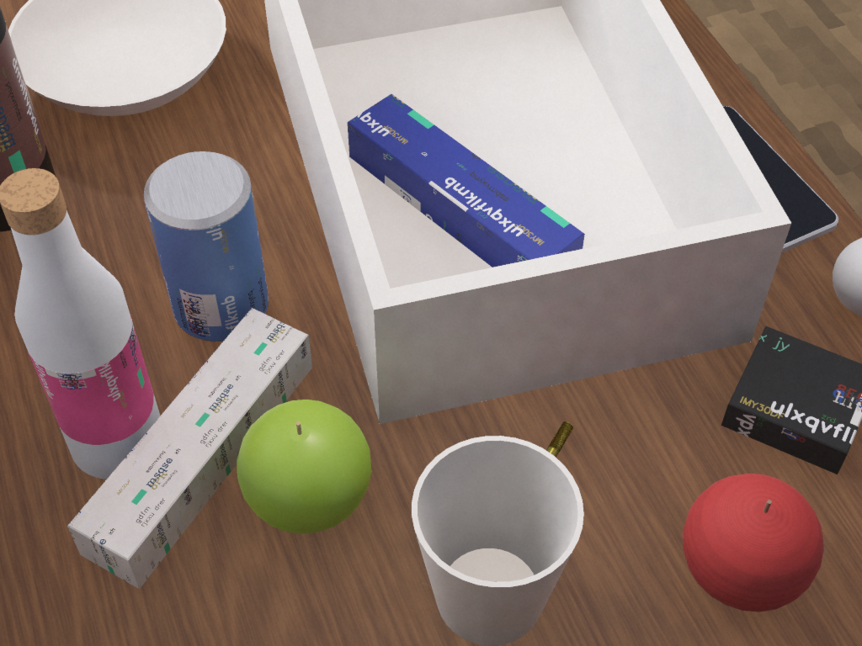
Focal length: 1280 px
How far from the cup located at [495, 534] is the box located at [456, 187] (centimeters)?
They're about 26.3 cm apart.

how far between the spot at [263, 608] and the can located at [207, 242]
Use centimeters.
Best guess: 22.3 cm.

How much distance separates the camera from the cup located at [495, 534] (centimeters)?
Maybe 76.0 cm.

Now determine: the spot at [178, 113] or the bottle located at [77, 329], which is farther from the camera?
The spot at [178, 113] is deeper.

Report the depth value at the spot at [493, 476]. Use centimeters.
That's 72.2 cm.

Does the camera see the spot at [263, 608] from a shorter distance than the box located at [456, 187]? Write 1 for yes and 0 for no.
1

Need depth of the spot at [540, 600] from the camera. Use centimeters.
The spot at [540, 600] sits about 69.3 cm away.

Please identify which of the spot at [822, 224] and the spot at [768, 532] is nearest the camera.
The spot at [768, 532] is nearer.

